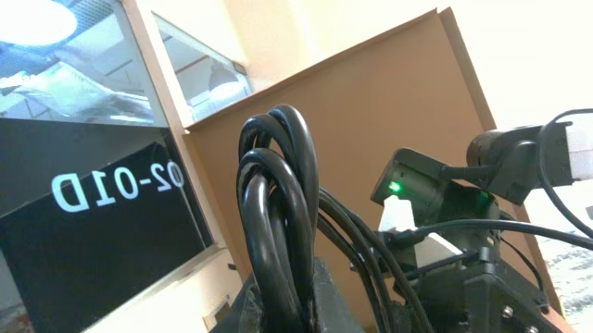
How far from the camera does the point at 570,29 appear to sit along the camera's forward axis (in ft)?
5.382

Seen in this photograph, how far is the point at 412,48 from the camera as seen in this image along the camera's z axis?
0.796 meters

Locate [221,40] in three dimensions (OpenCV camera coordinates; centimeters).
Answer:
(-47.3, -79.9, 188.3)

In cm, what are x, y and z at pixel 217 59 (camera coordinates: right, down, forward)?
(-49.6, -66.9, 186.4)

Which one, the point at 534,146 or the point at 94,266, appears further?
the point at 94,266

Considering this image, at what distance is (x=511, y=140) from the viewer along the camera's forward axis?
0.900ft

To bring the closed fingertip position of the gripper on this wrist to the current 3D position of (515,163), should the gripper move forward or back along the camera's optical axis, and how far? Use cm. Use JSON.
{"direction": "forward", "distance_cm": 16.9}

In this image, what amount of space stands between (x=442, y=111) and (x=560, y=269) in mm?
1482

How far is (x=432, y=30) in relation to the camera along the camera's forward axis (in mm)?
780

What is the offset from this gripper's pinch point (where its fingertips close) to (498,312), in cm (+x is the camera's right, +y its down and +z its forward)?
(13.4, 6.2, 10.1)

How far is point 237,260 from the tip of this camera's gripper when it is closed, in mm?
995

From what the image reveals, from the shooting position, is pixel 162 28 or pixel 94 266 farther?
pixel 162 28

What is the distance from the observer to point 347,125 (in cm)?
86.6

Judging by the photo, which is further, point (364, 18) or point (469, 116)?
point (364, 18)

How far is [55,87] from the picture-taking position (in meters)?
0.703

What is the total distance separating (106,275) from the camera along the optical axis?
0.641 m

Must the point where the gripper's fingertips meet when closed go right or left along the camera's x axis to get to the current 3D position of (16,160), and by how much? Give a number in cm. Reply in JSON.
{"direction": "left", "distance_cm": 53.3}

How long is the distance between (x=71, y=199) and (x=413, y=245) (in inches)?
27.43

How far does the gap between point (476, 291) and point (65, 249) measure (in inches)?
27.49

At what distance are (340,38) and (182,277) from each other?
190.8 centimetres

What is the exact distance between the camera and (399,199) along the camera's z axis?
1.026ft

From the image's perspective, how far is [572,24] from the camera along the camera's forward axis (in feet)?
5.377

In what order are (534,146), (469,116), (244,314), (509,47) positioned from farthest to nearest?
(509,47) > (469,116) > (534,146) > (244,314)

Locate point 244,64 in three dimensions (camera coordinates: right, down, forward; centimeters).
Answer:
(-38.6, -75.0, 218.8)

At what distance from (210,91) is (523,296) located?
162.8 cm

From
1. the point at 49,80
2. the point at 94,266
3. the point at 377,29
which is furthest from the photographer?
the point at 377,29

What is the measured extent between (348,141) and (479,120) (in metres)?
0.347
